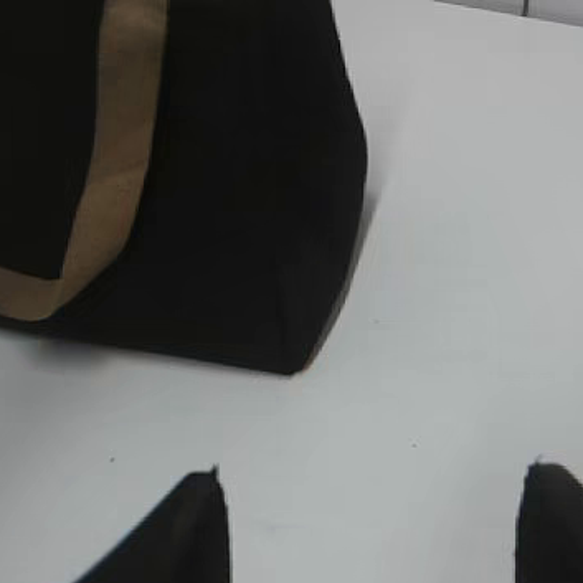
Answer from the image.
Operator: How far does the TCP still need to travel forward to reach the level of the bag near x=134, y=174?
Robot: 25.5 cm
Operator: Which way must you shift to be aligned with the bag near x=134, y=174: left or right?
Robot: left
